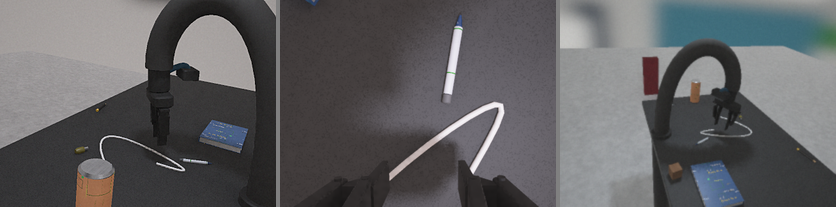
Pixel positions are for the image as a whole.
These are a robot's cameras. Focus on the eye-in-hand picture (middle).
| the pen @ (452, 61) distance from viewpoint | 20.4 centimetres |
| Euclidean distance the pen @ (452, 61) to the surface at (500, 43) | 5.1 centimetres |
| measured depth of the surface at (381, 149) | 21.0 centimetres |
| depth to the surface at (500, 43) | 21.1 centimetres |
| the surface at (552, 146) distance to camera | 20.4 centimetres |
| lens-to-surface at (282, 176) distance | 21.3 centimetres |
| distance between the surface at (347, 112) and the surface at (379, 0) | 11.0 centimetres |
